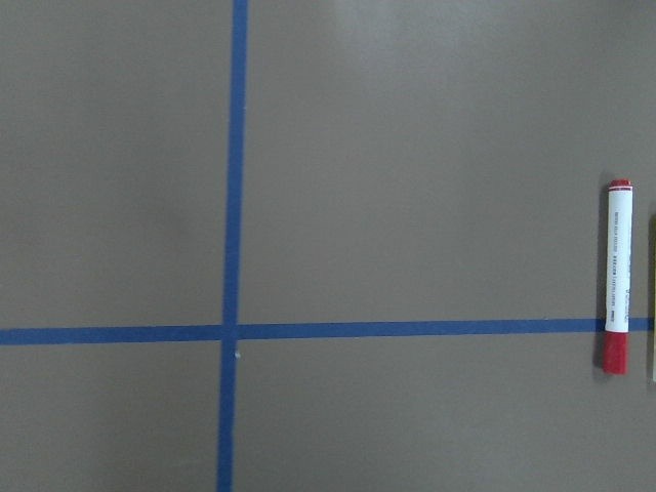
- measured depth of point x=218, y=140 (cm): 32.1
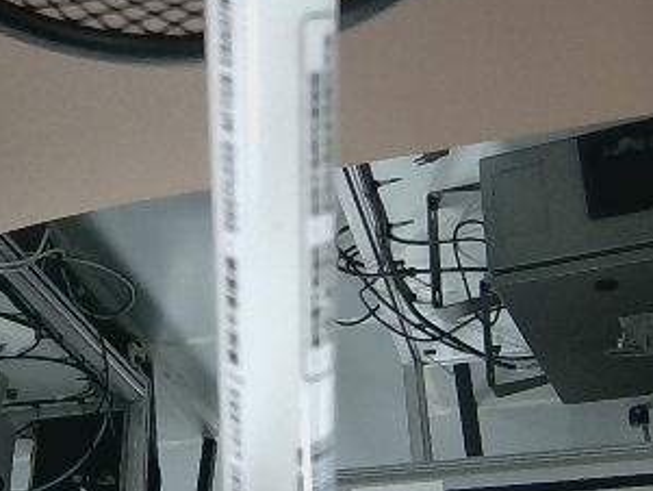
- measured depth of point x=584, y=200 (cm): 154.3
